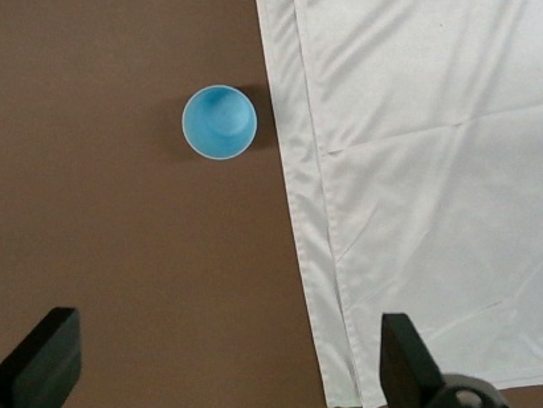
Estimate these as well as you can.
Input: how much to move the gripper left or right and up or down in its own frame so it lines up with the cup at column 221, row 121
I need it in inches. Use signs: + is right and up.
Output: [-1.5, 1.9]
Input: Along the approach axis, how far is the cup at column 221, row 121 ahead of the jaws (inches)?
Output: 16.9
